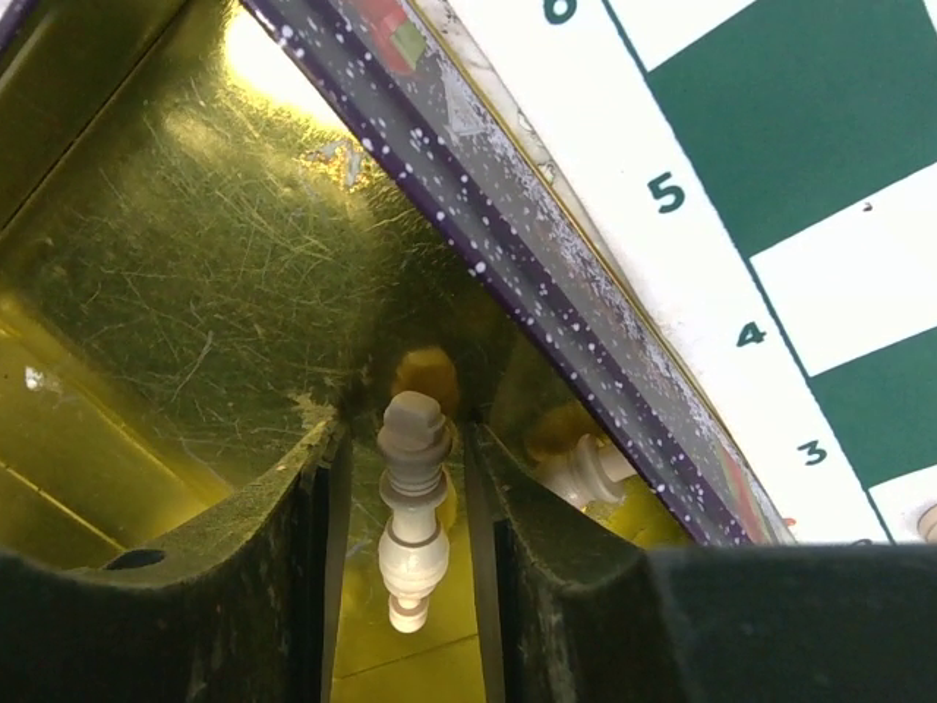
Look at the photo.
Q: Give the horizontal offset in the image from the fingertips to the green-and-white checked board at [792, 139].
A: right 6.6 centimeters
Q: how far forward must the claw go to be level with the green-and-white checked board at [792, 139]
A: 1.4 centimeters
